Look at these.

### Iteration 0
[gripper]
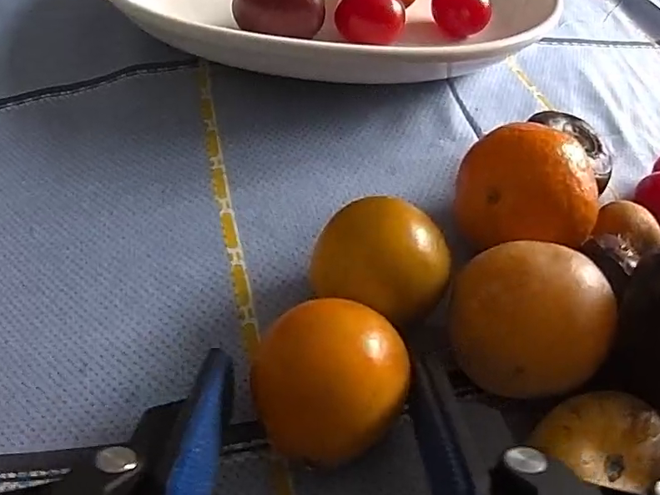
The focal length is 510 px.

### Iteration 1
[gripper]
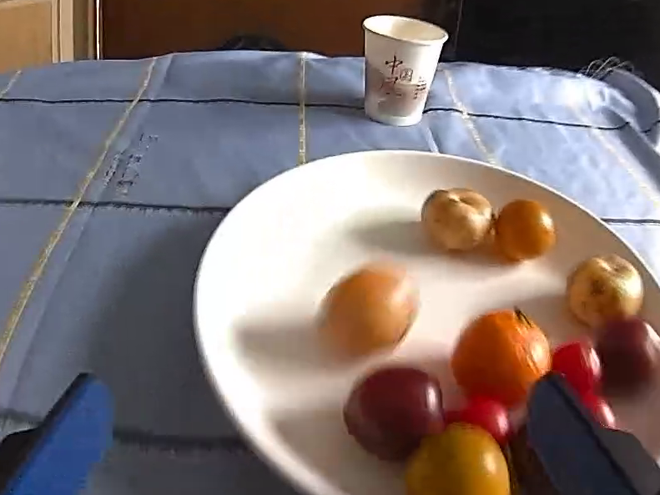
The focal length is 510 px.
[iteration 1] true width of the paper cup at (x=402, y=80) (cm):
6.2
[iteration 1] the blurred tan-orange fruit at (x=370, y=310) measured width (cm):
4.8
